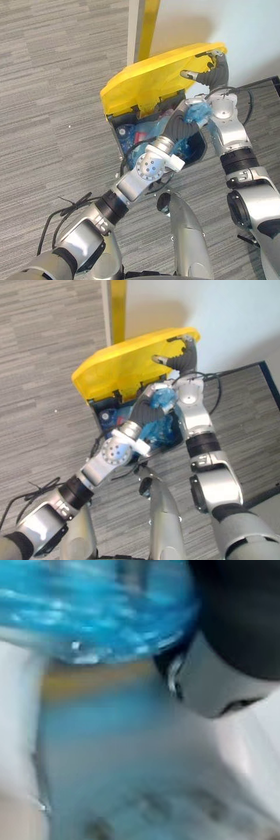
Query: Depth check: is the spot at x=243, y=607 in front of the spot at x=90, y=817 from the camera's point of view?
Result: Yes.
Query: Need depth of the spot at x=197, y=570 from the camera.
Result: 3.5 in.
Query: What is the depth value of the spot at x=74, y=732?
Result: 6.1 in.
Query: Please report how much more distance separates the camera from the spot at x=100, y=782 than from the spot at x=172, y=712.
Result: 1.0 in.
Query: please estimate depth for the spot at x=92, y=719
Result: 5.7 in.
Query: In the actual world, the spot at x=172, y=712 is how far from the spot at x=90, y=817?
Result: 2.0 in.
